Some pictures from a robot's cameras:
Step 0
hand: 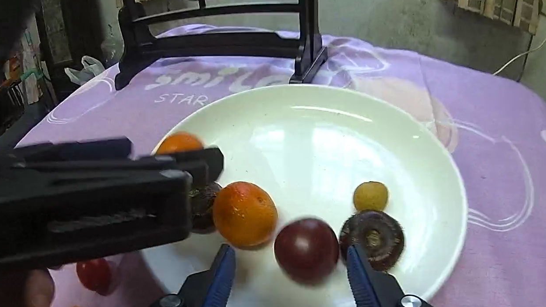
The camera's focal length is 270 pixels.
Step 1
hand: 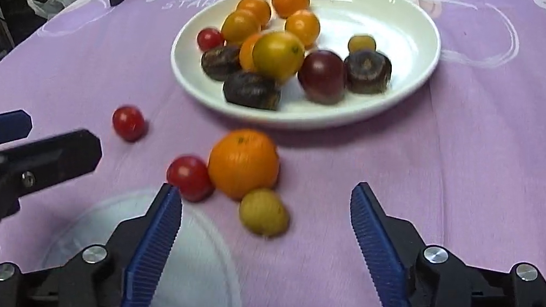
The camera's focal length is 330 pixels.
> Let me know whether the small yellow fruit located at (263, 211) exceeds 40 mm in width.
No.
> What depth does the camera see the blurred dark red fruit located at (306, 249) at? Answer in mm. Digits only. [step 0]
142
